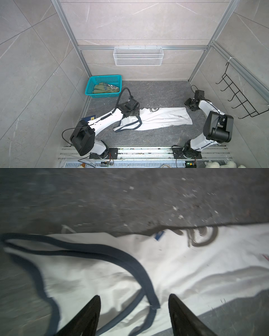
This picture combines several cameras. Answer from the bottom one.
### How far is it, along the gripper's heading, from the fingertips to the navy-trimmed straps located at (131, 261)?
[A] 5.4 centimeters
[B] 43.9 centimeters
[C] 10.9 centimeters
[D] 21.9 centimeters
C

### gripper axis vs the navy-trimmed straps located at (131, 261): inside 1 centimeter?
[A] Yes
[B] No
B

